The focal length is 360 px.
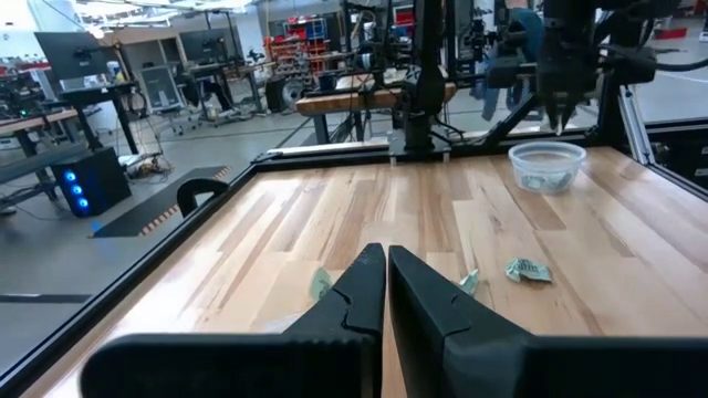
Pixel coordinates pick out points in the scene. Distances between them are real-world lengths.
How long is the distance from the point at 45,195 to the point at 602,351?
14.689ft

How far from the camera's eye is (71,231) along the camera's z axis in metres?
2.54

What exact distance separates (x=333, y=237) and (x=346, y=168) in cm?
28.4

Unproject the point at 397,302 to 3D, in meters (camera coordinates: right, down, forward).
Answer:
(0.010, 0.024, 0.086)

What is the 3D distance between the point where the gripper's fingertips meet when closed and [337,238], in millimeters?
404

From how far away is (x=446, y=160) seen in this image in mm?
725

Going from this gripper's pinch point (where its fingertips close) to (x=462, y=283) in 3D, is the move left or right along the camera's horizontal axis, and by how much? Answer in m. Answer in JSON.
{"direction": "right", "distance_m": 0.103}

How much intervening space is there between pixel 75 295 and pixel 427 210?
6.655 feet

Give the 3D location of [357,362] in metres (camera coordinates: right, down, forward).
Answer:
(0.000, 0.016, 0.035)

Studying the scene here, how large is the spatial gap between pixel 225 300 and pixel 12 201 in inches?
150.53

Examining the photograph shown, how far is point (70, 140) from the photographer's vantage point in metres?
3.30

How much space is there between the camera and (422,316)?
0.07 m

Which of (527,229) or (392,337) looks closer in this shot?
(392,337)

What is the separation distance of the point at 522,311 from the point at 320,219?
0.32 meters

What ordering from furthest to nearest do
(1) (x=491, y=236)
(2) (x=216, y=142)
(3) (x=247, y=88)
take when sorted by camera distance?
1. (3) (x=247, y=88)
2. (2) (x=216, y=142)
3. (1) (x=491, y=236)

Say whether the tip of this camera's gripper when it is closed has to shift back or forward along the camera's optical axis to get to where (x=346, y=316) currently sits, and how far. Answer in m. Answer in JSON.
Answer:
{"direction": "back", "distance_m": 0.046}

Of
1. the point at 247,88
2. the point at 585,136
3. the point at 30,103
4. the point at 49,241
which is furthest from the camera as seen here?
the point at 247,88

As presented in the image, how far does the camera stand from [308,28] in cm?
367.4

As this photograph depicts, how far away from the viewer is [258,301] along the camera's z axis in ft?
1.33

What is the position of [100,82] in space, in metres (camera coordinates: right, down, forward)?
(-2.257, -1.055, 3.115)

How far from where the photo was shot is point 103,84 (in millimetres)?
3127

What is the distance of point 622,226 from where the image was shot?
44.3 cm

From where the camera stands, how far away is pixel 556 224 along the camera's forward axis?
46.5cm

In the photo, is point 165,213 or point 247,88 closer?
point 165,213

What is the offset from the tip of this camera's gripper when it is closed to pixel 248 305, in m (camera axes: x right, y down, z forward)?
(-0.132, 0.097, 0.292)

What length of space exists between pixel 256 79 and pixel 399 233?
4723mm

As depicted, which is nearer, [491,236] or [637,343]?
[637,343]
